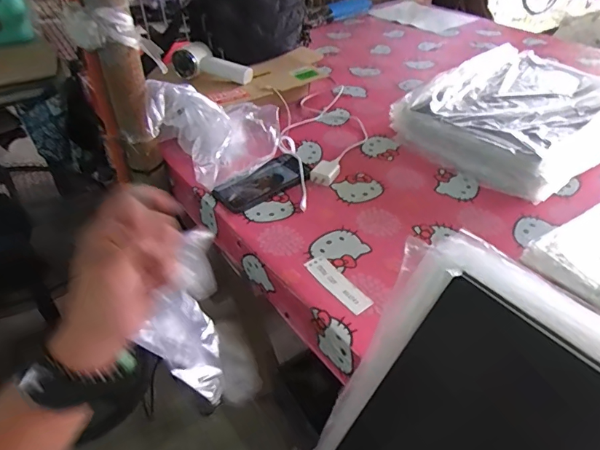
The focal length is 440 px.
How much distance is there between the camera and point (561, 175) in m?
0.69

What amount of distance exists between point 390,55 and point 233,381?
3.333 feet

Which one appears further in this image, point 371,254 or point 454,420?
point 371,254

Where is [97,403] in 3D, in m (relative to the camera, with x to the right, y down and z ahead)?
(-0.592, 0.522, 1.288)

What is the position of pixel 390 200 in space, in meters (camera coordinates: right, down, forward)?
(0.145, -0.039, 0.704)

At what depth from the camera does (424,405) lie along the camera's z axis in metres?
0.40

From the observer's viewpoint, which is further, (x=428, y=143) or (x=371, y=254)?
(x=428, y=143)

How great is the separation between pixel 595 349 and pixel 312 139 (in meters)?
0.62

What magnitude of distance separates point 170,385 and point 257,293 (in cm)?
35.8

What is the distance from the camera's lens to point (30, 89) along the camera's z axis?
129.6 centimetres

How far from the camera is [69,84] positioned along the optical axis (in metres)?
1.20

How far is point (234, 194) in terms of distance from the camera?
721 millimetres

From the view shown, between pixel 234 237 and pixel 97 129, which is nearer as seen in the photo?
pixel 234 237

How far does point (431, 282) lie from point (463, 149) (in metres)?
0.42

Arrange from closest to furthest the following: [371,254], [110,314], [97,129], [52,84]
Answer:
[110,314], [371,254], [97,129], [52,84]

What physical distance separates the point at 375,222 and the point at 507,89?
16.77 inches

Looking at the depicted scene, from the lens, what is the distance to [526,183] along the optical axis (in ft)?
2.18

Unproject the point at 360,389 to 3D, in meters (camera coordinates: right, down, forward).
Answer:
(0.058, 0.160, 0.427)

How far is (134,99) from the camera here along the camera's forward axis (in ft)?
2.26

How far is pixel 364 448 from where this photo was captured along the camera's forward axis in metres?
0.41

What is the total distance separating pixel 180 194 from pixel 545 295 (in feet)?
2.01

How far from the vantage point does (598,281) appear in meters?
0.53

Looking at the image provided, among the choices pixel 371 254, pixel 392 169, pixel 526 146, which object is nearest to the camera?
pixel 371 254
